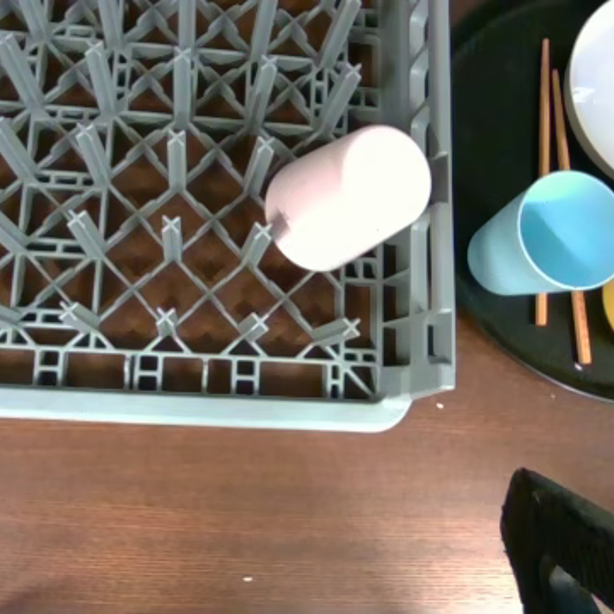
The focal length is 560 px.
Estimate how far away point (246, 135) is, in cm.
40.7
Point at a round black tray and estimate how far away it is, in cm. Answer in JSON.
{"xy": [493, 120], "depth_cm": 44.3}
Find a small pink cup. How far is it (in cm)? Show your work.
Pixel: (350, 196)
Endpoints: (273, 240), (422, 151)
Size in pixels = √((422 - 273)² + (240 - 151)²) = 174 px
True size ≈ 9.8 cm
Depth = focal length · true size / size in pixels = 560 · 9.8 / 174 = 31.5 cm
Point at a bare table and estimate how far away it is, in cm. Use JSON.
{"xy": [207, 497], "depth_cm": 38.5}
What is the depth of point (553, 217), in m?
0.375
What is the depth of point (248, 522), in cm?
38.5
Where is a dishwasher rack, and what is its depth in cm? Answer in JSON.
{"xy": [36, 205], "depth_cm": 39.0}
